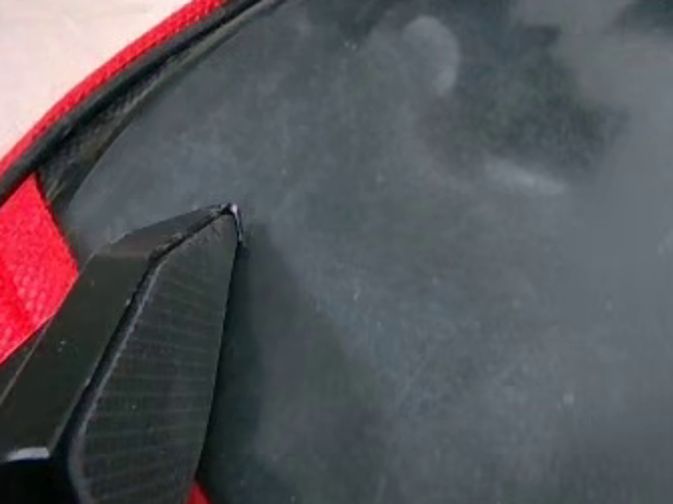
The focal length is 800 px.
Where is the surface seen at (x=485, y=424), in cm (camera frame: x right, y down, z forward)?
(1.7, 2.0, 9.2)

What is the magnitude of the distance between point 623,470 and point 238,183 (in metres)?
0.059

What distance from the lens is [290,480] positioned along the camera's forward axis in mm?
92

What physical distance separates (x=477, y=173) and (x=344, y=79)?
0.079 feet

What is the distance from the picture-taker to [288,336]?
3.88 inches

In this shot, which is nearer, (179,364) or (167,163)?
(179,364)

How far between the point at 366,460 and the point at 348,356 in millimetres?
12

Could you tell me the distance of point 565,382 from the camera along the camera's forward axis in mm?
92

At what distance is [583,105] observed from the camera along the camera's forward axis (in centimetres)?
10.9

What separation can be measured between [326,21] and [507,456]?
0.067m

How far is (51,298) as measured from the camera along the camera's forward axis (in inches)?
3.85

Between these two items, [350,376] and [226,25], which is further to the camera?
[226,25]

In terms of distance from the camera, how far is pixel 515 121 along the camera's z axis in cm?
10.9

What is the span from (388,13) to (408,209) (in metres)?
0.033

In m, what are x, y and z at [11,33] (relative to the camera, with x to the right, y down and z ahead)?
(-0.057, -0.039, 0.143)

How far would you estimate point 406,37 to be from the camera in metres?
0.116

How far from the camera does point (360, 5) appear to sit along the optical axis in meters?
0.119

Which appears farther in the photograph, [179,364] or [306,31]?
[306,31]

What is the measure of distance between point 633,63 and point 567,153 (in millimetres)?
20

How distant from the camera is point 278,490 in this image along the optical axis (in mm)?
92

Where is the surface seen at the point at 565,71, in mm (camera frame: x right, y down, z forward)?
(34, -26, 112)
